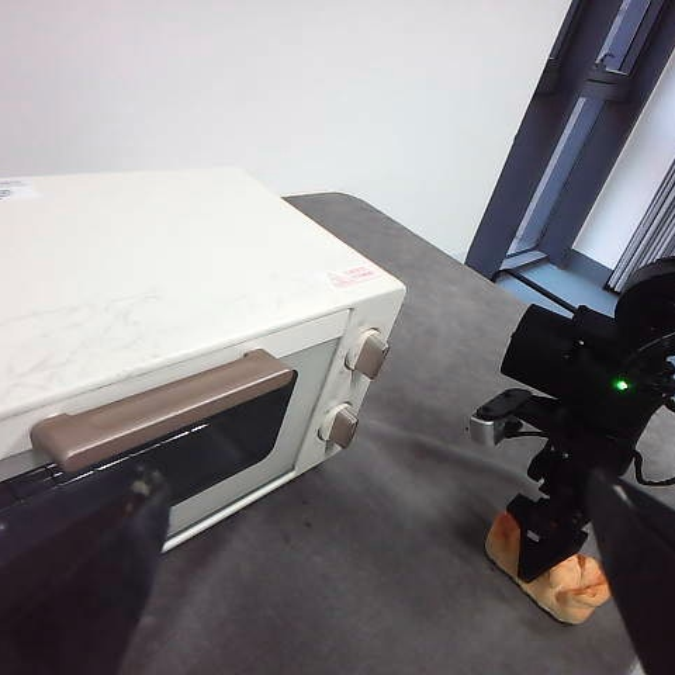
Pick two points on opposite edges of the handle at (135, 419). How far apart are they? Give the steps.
Real size ≈ 13.4 cm
Endpoints: (39, 452), (291, 368)
Size in pixels = √((291 − 39)² + (452 − 368)²) = 266 px
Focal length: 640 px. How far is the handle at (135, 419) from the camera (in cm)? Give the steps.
Depth = focal length × real size / size in pixels = 640 × 13.4 / 266 = 32.2 cm
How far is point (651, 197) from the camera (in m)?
3.39
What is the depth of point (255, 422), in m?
0.44
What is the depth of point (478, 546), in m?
0.57
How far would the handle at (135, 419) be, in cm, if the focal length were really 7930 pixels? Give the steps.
Depth = focal length × real size / size in pixels = 7930 × 13.4 / 266 = 399.5 cm
